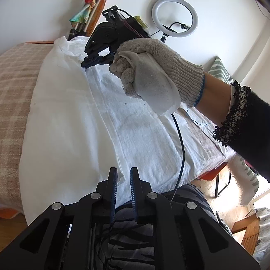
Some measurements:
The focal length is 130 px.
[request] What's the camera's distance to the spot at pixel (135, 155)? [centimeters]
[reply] 16.6 cm.
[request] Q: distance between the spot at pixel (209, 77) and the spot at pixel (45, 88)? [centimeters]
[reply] 23.0 cm.
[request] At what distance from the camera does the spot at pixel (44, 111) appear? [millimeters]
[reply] 129 mm.
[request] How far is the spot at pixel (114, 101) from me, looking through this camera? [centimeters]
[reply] 21.9 cm.
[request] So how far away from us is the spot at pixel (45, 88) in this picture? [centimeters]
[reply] 14.9 cm.
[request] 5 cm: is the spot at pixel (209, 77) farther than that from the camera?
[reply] Yes.
